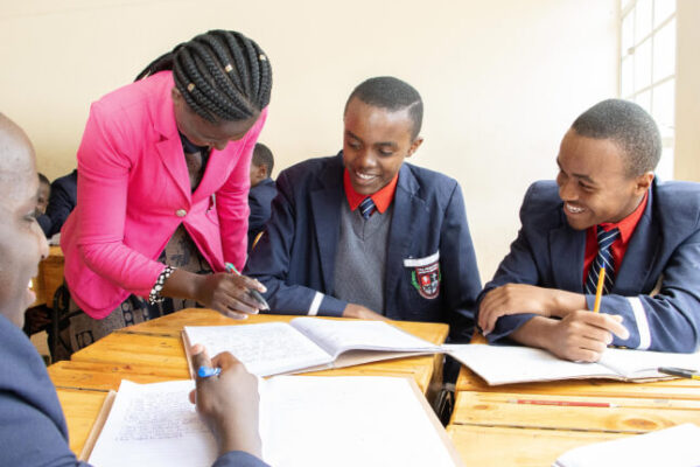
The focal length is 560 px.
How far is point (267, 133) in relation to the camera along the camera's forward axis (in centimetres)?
365

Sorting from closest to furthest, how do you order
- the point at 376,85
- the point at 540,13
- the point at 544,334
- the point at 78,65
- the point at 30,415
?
the point at 30,415 → the point at 544,334 → the point at 376,85 → the point at 540,13 → the point at 78,65

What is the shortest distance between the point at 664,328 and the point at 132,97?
1306 mm

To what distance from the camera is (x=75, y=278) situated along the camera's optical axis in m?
1.51

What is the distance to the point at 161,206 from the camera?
1480 mm

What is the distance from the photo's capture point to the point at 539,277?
4.83 feet

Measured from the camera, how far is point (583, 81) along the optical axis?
3.11m

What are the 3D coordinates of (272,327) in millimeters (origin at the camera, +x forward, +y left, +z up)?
(1255, 174, -210)

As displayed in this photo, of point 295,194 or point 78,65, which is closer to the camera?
point 295,194

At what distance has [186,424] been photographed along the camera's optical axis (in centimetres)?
77

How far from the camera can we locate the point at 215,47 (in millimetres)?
1252

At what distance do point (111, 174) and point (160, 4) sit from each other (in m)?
2.79

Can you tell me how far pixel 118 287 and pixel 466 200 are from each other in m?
2.32

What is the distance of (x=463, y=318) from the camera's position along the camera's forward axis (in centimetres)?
165

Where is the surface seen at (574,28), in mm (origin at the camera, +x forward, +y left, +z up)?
(3070, -1230, 1121)

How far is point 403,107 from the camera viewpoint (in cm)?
158

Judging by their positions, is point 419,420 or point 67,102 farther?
point 67,102

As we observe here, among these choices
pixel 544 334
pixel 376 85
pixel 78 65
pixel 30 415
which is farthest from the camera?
pixel 78 65

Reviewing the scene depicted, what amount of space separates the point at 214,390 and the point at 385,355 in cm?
42

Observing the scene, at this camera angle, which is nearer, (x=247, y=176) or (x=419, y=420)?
(x=419, y=420)

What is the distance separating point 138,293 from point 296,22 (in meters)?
2.57

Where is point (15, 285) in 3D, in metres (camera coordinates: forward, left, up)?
(0.54, 0.32, -0.05)

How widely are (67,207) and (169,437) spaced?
10.2ft
